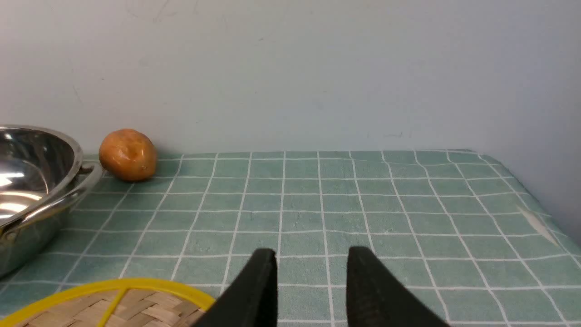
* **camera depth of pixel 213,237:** 0.41 m
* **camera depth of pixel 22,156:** 0.47 m
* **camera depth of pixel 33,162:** 0.47 m
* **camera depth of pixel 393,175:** 0.51 m
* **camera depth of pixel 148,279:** 0.34 m
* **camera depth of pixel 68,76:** 0.52 m
